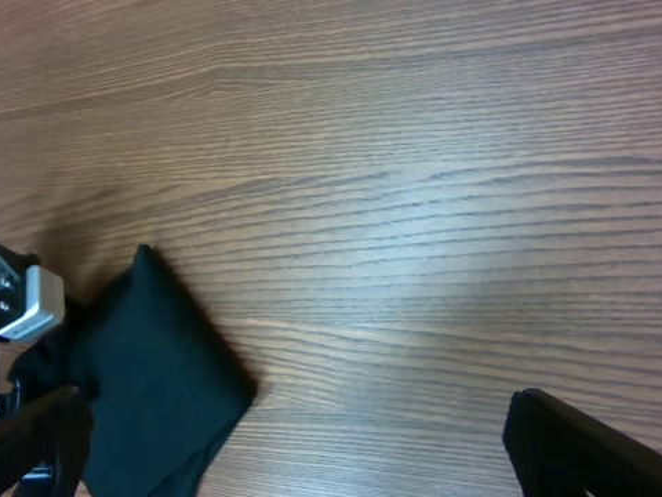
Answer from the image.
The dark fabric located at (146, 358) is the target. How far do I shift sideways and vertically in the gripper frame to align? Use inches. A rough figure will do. Left: 5 in, down: 7 in.
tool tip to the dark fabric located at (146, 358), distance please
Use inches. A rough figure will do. 13 in.
